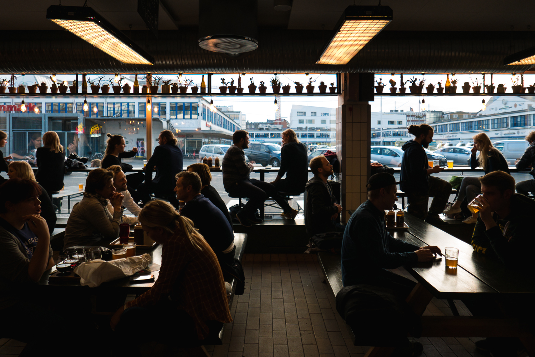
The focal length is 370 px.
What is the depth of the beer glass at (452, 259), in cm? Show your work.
Endpoints: (451, 247), (450, 268)
Real size ≈ 12.7 cm
Size in the image = √((451 − 450)² + (268 − 247)²) = 21 px
Distance from the camera = focal length × real size / size in the image = 370 × 12.7 / 21 = 223.8 cm
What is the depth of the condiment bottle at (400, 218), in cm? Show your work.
Endpoints: (400, 209), (400, 227)
Real size ≈ 16.4 cm
Size in the image = 227 − 209 = 18 px
Distance from the camera = focal length × real size / size in the image = 370 × 16.4 / 18 = 337.1 cm
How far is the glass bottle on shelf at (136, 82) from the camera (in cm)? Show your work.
Endpoints: (136, 74), (136, 93)
Real size ≈ 31.6 cm
Size in the image = 93 − 74 = 19 px
Distance from the camera = focal length × real size / size in the image = 370 × 31.6 / 19 = 615.4 cm
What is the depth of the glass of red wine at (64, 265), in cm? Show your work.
Endpoints: (65, 254), (65, 276)
Real size ≈ 12.9 cm
Size in the image = 276 − 254 = 22 px
Distance from the camera = focal length × real size / size in the image = 370 × 12.9 / 22 = 217.0 cm
